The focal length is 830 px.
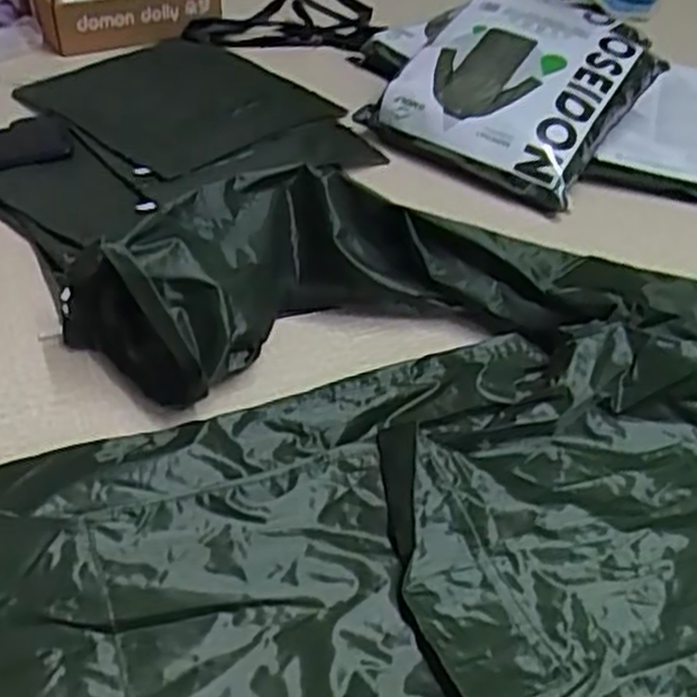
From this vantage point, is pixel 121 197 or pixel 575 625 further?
pixel 121 197

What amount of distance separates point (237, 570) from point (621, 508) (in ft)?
0.85

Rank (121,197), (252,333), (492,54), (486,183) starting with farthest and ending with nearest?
(492,54)
(486,183)
(121,197)
(252,333)

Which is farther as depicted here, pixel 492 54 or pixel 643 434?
pixel 492 54

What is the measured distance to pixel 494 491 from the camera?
1.807 ft

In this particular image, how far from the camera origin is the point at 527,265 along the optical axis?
0.71 metres

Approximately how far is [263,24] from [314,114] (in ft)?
1.21

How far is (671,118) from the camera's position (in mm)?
1093

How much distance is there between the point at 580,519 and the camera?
0.54 m

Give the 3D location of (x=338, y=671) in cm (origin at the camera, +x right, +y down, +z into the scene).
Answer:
(-0.5, 17.9, 46.4)

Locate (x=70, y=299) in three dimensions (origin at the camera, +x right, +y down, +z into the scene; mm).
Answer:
(-219, -39, 653)

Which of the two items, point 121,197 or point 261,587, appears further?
point 121,197

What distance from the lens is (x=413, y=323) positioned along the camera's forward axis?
0.70m

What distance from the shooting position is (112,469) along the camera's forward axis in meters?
0.52

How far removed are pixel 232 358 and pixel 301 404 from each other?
62mm

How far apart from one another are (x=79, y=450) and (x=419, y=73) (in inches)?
25.89

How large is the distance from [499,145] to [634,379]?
0.38 meters

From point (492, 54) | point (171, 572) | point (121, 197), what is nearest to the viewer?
point (171, 572)

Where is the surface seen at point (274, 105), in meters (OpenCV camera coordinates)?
(-0.086, -0.285, 0.965)

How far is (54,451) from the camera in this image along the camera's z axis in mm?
533

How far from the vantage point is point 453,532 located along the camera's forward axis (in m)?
0.53

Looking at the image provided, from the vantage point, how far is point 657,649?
48.8 cm

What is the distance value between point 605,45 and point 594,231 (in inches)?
11.23
